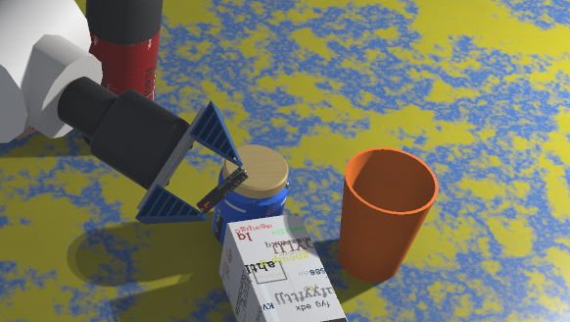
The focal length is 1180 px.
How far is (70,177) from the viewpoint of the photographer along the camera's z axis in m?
1.229

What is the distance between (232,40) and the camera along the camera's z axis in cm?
143.6

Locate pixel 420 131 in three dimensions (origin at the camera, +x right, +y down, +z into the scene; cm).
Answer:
(15.5, -3.4, 136.5)

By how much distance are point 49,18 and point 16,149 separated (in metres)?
0.329

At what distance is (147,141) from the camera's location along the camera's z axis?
0.897 m

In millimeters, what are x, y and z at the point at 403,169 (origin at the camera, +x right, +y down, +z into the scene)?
(116, 8, 1172)

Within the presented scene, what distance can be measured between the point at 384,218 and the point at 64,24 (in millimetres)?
350

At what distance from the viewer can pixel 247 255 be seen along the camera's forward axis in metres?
1.089

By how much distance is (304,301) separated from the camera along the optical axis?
1.060 m

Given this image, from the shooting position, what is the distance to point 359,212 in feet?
3.665

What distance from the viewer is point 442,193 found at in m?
1.294

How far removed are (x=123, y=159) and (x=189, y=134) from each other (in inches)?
2.11

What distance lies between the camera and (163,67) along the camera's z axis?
138.0cm

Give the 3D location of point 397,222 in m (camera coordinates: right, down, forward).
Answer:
(0.104, 0.057, 1.110)

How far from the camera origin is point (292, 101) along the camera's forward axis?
137.0 cm

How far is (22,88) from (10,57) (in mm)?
26
